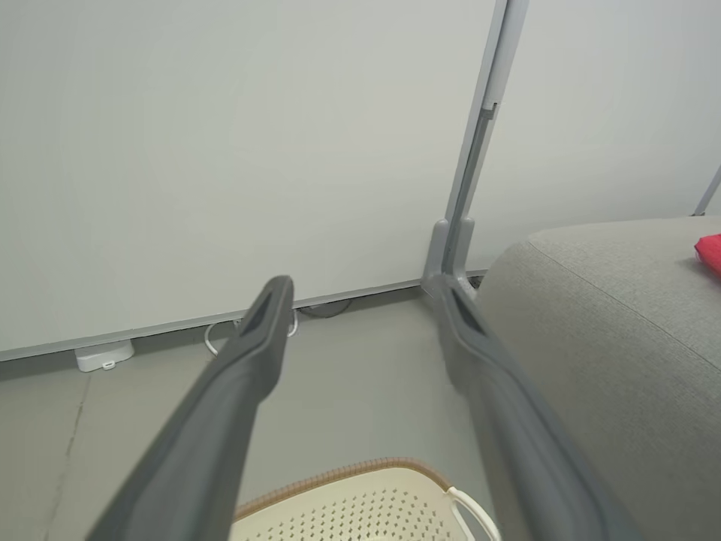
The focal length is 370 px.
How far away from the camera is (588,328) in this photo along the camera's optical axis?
1.500ft

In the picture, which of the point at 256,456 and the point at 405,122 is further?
the point at 405,122

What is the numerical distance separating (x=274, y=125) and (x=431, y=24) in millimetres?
323

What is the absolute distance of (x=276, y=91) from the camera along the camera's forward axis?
0.57 metres

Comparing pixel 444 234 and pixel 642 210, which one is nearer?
pixel 444 234

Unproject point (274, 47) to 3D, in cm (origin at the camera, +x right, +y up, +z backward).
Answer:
(-12.8, 33.4, -53.5)

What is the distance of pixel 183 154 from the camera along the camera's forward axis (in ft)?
1.84

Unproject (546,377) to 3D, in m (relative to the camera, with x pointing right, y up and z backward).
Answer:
(0.266, -0.153, -0.515)

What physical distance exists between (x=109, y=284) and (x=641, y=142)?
1310 millimetres

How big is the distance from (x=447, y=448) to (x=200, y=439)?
0.66 metres

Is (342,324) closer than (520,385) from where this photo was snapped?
No

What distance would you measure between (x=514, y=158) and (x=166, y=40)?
721 mm

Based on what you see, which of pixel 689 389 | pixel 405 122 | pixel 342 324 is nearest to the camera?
pixel 689 389

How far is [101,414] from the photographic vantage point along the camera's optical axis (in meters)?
0.62

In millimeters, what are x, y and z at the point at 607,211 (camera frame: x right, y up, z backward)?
(758, 180, -1076)

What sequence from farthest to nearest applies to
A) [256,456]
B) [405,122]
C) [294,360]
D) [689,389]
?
[294,360] → [405,122] → [256,456] → [689,389]

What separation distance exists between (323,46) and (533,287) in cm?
49.2

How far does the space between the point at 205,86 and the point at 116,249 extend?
0.30 metres

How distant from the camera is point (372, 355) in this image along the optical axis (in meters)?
0.80

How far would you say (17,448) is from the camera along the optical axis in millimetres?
550

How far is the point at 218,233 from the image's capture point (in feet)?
2.13

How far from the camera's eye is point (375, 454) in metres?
0.61

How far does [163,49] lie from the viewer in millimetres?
483
